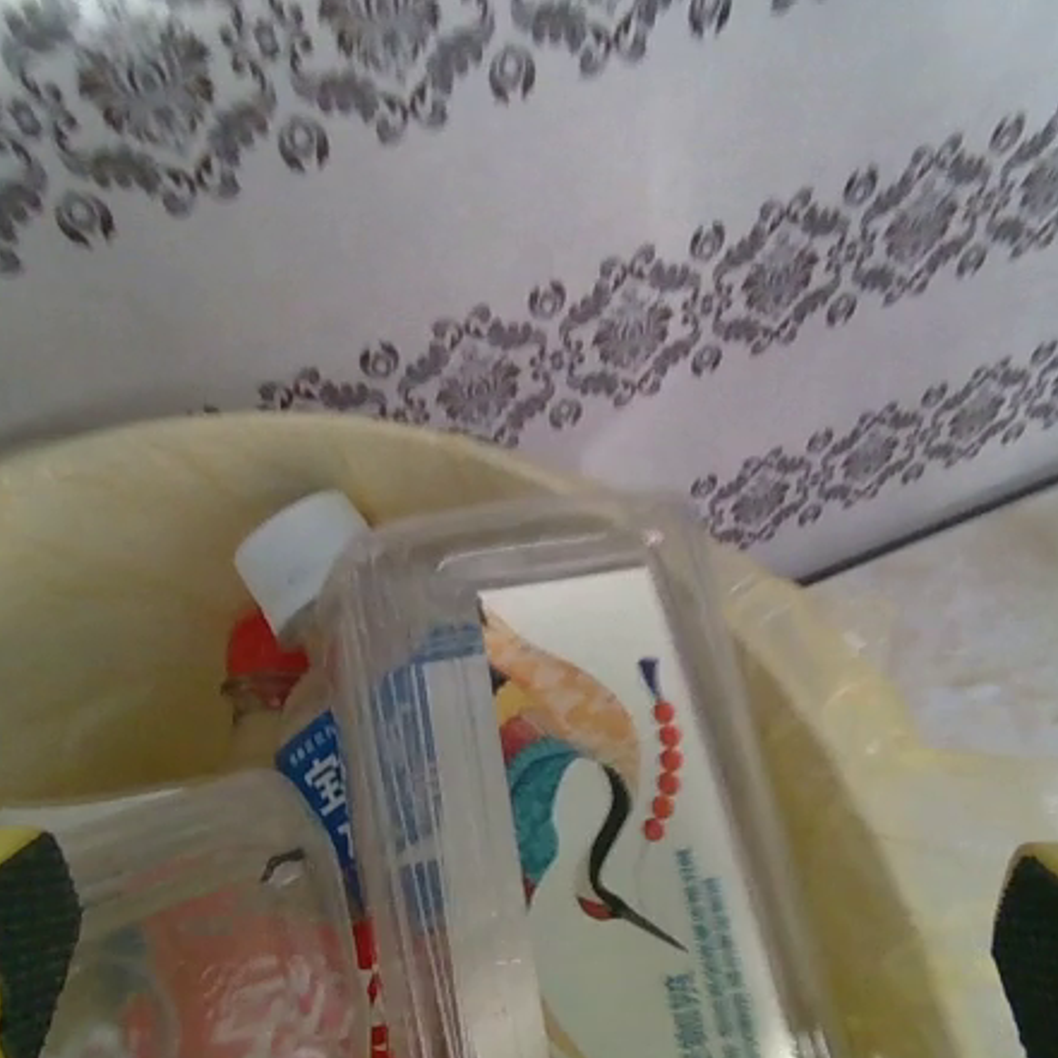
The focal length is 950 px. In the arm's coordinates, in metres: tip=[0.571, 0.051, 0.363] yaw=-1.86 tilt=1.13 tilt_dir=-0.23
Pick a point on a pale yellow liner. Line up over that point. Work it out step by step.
Pale yellow liner: pixel (10, 653)
Where the gripper would land: below the picture
Offset right in the picture ≈ -0.142 m
Offset up in the picture ≈ 0.090 m
Picture right, in the arm's axes = (cos(yaw), sin(yaw)) = (cos(-1.86), sin(-1.86)) = (-0.285, -0.958)
Picture up, in the arm's axes = (-sin(yaw), cos(yaw)) = (0.958, -0.285)
Move = offset right * picture right + offset up * picture up = -0.142 * (-0.285, -0.958) + 0.090 * (0.958, -0.285) = (0.127, 0.110) m
Goal = tip + move = (0.571, 0.051) + (0.127, 0.110) = (0.698, 0.161) m
Distance to move = sqrt(0.127^2 + 0.110^2) = 0.168 m
Lined up to begin with (within 0.02 m)? 0.168 >= 0.02, so no
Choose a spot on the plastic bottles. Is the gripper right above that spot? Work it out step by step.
Plastic bottles: pixel (305, 562)
Where the gripper would land: below the picture
Offset right in the picture ≈ -0.056 m
Offset up in the picture ≈ 0.092 m
Picture right, in the arm's axes = (cos(yaw), sin(yaw)) = (cos(-1.86), sin(-1.86)) = (-0.285, -0.958)
Picture up, in the arm's axes = (-sin(yaw), cos(yaw)) = (0.958, -0.285)
Move = offset right * picture right + offset up * picture up = -0.056 * (-0.285, -0.958) + 0.092 * (0.958, -0.285) = (0.104, 0.027) m
Goal = tip + move = (0.571, 0.051) + (0.104, 0.027) = (0.675, 0.078) m
Distance to move = sqrt(0.104^2 + 0.027^2) = 0.107 m
Lined up (within 0.02 m)? 0.107 >= 0.02, so no
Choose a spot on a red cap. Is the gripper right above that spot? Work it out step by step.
Red cap: pixel (265, 658)
Where the gripper would land: below the picture
Offset right in the picture ≈ -0.079 m
Offset up in the picture ≈ 0.091 m
Picture right, in the arm's axes = (cos(yaw), sin(yaw)) = (cos(-1.86), sin(-1.86)) = (-0.285, -0.958)
Picture up, in the arm's axes = (-sin(yaw), cos(yaw)) = (0.958, -0.285)
Move = offset right * picture right + offset up * picture up = -0.079 * (-0.285, -0.958) + 0.091 * (0.958, -0.285) = (0.110, 0.050) m
Goal = tip + move = (0.571, 0.051) + (0.110, 0.050) = (0.681, 0.101) m
Distance to move = sqrt(0.110^2 + 0.050^2) = 0.121 m
Lined up (within 0.02 m)? 0.121 >= 0.02, so no
